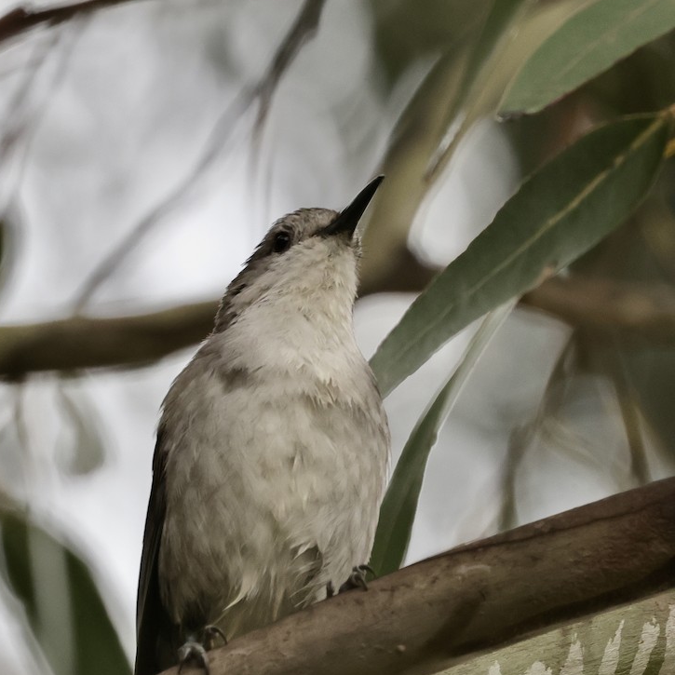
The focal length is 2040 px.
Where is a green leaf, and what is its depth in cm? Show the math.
Pixel: (419, 453)
Opposite edges: (372, 567), (513, 299)
Span in the image = √((513 − 372)² + (567 − 299)²) = 303 px
Actual span ≈ 7.8 cm
Depth = focal length × actual span ÷ span in the image = 2040 × 7.8 ÷ 303 = 52.5 cm
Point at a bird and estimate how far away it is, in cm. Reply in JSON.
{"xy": [254, 528], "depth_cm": 60.8}
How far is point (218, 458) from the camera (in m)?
0.607
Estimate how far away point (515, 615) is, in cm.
43.2
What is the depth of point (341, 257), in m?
0.676
